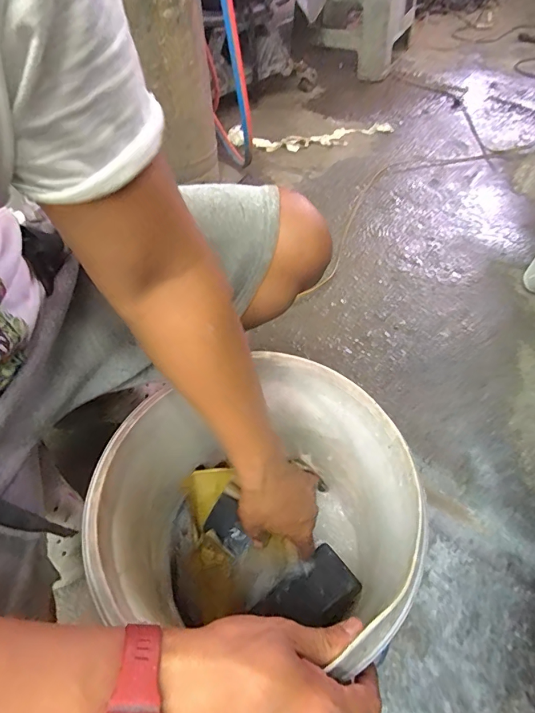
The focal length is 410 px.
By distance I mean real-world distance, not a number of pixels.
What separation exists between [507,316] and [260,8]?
1.232m

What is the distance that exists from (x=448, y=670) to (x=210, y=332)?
53.1cm

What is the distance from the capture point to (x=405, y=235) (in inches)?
42.00

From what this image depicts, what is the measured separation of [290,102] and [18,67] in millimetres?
1689

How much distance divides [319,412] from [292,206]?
239 millimetres

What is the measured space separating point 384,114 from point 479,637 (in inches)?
60.29

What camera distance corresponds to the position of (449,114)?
56.91 inches

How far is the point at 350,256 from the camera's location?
1028 mm

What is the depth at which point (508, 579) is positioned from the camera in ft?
1.909

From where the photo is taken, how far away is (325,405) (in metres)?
0.474

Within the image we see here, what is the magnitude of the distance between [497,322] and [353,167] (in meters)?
0.705

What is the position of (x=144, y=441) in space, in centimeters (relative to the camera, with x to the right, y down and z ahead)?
(-13.2, 9.1, 43.8)

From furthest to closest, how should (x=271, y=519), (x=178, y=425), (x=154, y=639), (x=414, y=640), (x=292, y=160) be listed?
(x=292, y=160) > (x=414, y=640) > (x=178, y=425) > (x=271, y=519) > (x=154, y=639)

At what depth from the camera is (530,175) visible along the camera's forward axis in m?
1.204

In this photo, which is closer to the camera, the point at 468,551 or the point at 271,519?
the point at 271,519

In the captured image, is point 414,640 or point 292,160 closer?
point 414,640

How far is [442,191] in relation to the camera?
1.189m

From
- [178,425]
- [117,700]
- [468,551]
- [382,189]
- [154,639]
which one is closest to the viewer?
[117,700]

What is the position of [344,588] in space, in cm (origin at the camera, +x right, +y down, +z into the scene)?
(9.0, 27.1, 48.0)

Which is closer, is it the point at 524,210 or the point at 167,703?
the point at 167,703

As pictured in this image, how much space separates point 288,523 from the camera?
453mm

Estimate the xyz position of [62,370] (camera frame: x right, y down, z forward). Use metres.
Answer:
(-0.213, 0.015, 0.426)

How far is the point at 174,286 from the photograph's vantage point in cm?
31.0
